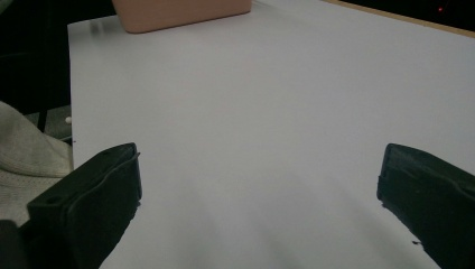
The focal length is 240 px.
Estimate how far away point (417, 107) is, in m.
0.233
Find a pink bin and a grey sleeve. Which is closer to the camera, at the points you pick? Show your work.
Pink bin: pixel (180, 12), depth ≈ 41.1 cm
Grey sleeve: pixel (25, 151), depth ≈ 21.9 cm
Comparison: 21.9 < 41.1
Closer to the camera: grey sleeve
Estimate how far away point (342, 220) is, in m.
0.146
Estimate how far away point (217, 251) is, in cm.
13.4
